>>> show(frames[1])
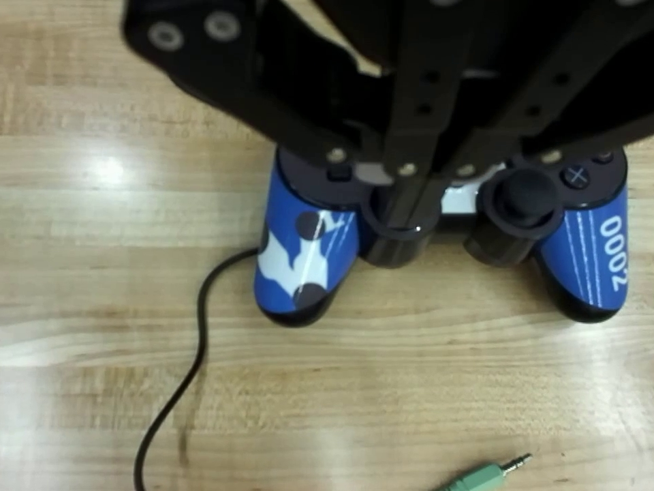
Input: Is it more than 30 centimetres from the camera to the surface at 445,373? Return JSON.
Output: {"value": false}
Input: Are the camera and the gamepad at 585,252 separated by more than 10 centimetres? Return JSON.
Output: {"value": true}
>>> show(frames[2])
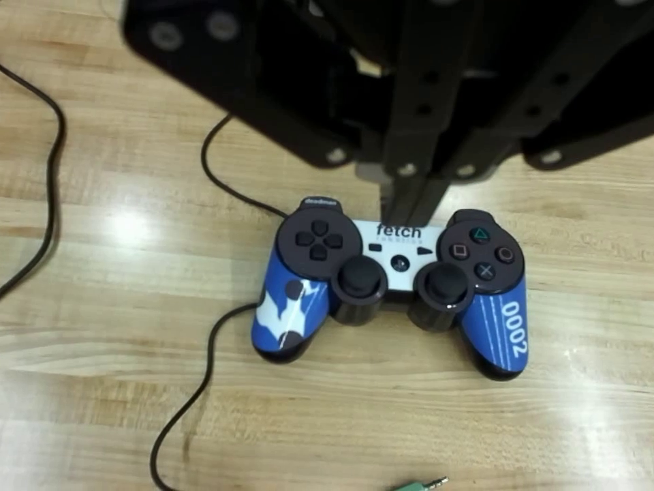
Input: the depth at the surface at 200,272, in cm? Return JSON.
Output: {"value_cm": 25.6}
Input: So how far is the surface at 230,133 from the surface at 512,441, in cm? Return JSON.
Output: {"value_cm": 21.1}
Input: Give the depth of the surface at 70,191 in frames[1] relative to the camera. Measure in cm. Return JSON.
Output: {"value_cm": 20.3}
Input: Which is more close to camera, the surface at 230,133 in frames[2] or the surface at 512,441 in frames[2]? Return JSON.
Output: {"value": "surface at 512,441 in frames[2]"}
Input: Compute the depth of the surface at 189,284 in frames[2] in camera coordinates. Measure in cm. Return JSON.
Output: {"value_cm": 25.3}
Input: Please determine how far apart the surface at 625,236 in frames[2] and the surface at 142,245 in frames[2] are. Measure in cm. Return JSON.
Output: {"value_cm": 26.2}
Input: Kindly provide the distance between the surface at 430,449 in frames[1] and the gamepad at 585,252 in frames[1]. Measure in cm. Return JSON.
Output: {"value_cm": 9.1}
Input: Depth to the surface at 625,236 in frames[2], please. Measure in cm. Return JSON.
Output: {"value_cm": 28.5}
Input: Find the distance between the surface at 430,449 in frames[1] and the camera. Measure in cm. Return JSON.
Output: {"value_cm": 18.9}
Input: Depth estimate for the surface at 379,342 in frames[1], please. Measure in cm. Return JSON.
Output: {"value_cm": 19.6}
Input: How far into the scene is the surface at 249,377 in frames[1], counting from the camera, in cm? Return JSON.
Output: {"value_cm": 18.8}
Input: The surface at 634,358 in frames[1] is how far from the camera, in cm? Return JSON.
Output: {"value_cm": 20.6}
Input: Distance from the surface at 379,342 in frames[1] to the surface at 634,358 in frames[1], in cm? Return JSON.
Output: {"value_cm": 10.2}
